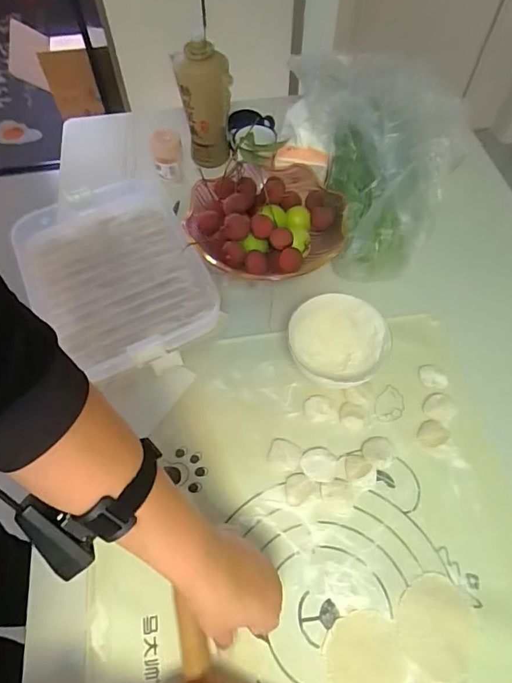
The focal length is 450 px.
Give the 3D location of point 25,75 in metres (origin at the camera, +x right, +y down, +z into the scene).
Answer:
(-0.756, -0.870, 1.474)

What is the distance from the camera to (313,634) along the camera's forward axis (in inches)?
18.13

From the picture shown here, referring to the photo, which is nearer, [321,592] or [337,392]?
[321,592]

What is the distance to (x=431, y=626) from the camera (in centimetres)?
46.2

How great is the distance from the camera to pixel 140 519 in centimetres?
34.4

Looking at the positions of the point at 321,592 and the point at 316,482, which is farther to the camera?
the point at 316,482

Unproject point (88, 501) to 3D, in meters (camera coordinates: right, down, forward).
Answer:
(-0.122, 0.117, 0.329)

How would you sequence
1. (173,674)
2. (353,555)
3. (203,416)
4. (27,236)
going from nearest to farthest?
1. (173,674)
2. (353,555)
3. (203,416)
4. (27,236)

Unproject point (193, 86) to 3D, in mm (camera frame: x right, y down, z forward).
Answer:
(-92, -374, 661)

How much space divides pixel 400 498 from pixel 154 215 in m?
0.520

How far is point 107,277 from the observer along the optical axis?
0.637 metres

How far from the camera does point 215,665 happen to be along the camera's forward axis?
0.444m

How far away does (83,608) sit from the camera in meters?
0.477

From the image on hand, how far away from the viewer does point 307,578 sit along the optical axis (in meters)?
0.484

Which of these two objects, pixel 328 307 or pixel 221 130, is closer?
pixel 328 307

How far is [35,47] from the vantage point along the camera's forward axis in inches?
57.85

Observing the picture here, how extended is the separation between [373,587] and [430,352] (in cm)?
30.2

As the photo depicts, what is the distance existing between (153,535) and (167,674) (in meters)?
0.205

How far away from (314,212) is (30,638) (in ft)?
2.061

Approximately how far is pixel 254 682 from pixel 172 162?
27.92 inches

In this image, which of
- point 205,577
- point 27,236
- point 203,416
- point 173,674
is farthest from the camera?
point 27,236

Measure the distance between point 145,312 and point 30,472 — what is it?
31.7 cm

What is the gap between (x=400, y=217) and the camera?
63.1 cm
